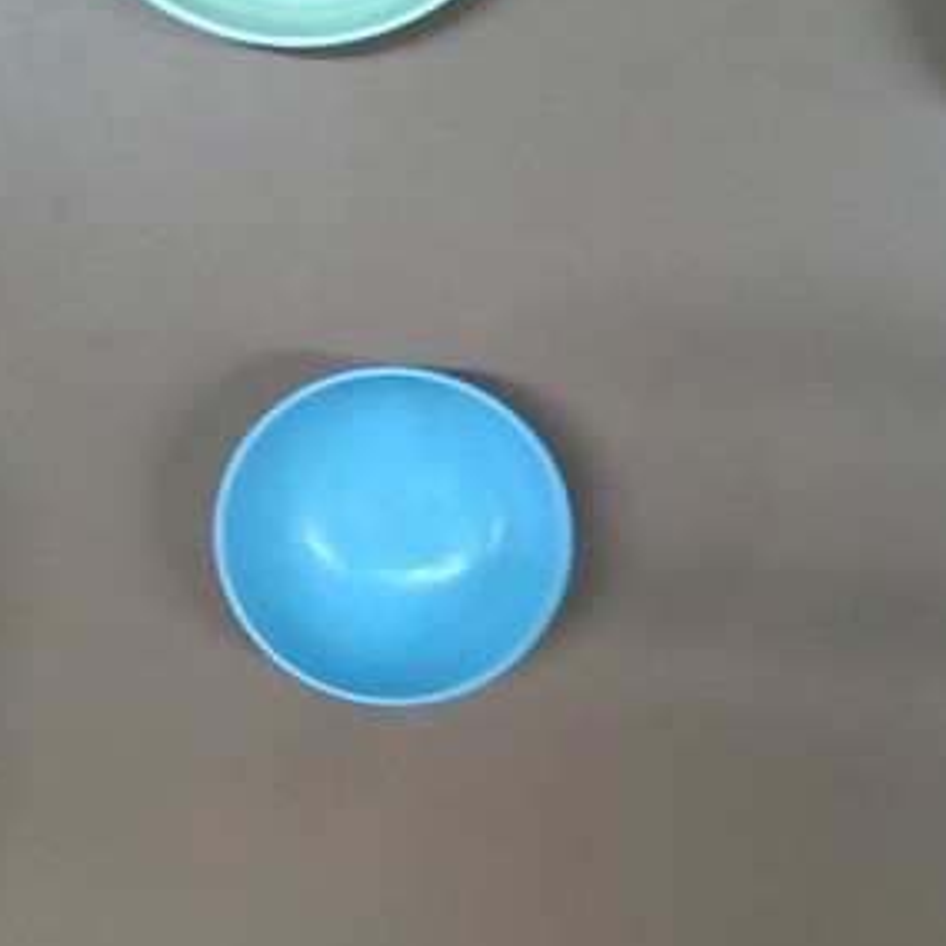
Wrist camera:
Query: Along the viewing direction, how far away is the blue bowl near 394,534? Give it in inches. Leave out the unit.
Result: 21.3
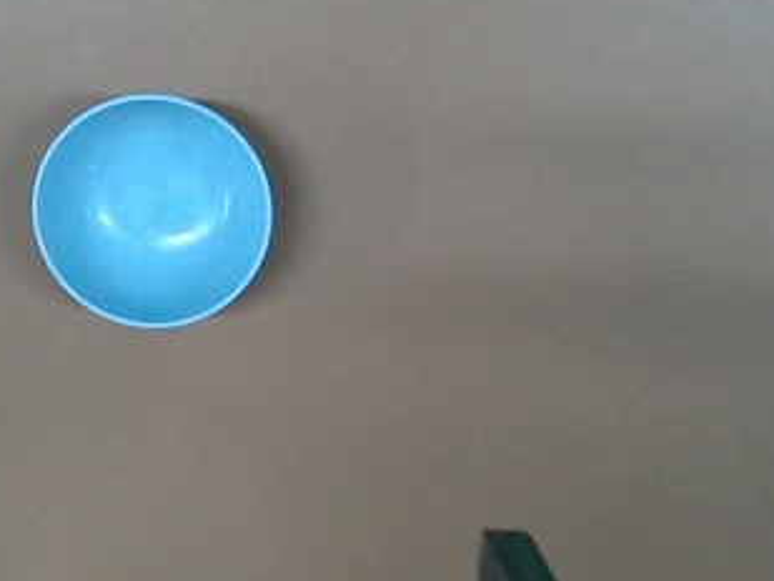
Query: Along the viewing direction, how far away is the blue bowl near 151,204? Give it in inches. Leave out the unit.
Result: 23.3
